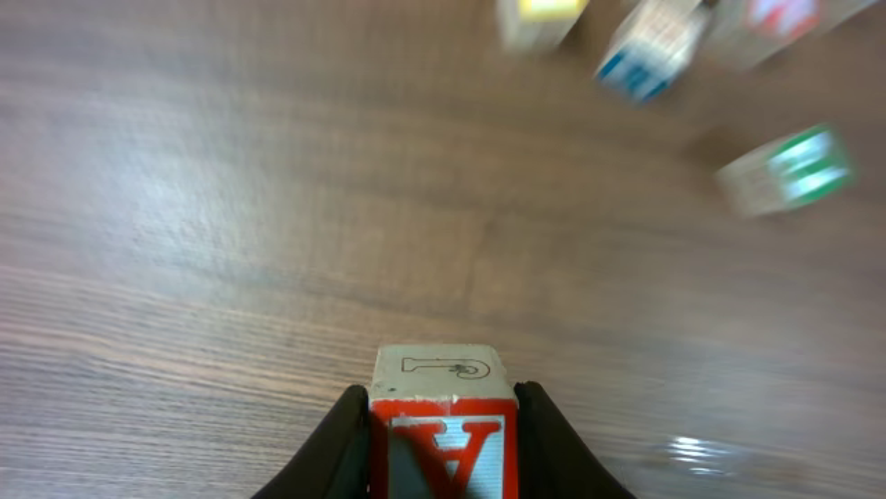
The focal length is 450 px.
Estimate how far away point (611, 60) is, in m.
0.218
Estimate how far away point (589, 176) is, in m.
0.230
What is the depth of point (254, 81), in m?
0.213
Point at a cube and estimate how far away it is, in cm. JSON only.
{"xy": [440, 392], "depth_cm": 8.5}
